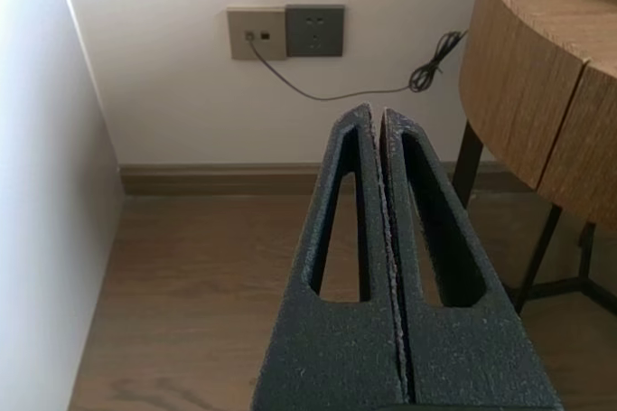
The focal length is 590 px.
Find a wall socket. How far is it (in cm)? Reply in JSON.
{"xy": [257, 23], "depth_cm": 90.7}
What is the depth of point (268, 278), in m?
1.02
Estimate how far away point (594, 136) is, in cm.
50.5
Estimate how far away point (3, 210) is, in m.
0.69
